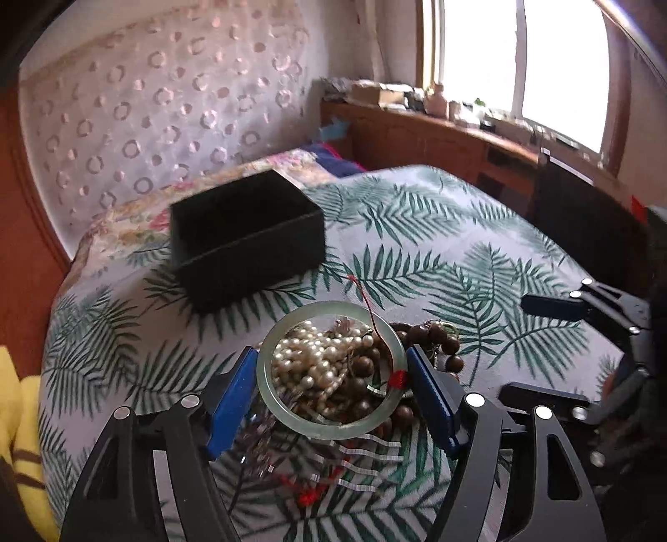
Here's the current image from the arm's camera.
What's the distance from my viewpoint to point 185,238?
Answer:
approximately 253 millimetres
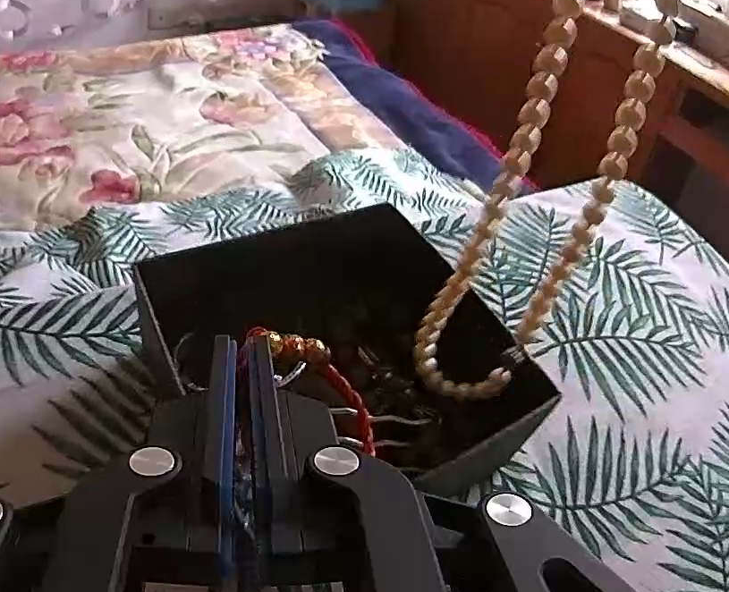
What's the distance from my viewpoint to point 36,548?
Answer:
approximately 60 millimetres
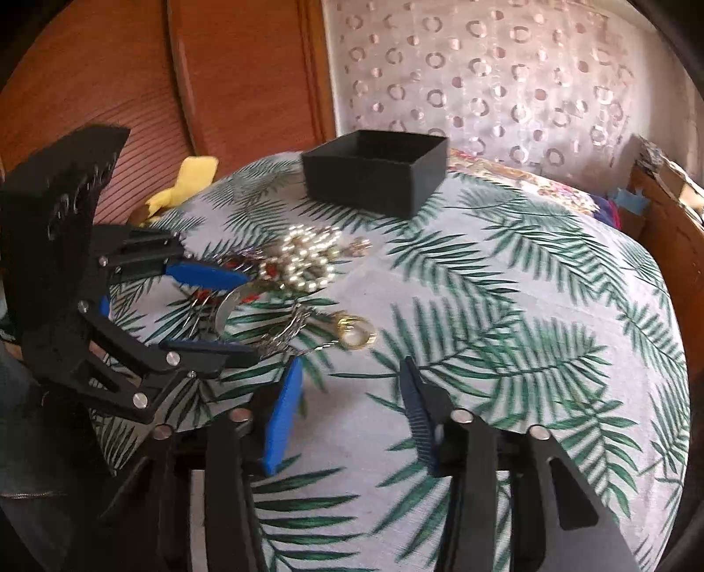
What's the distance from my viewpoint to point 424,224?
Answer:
approximately 238 millimetres
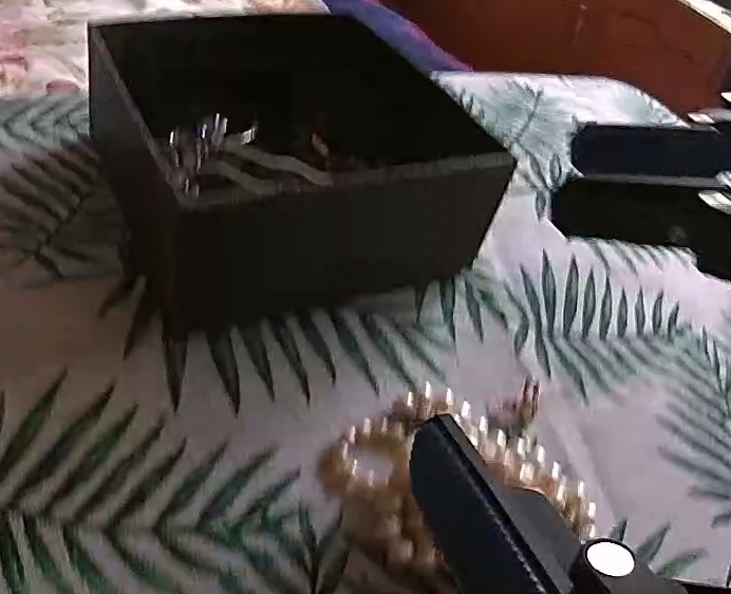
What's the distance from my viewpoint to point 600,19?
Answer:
approximately 1356 millimetres
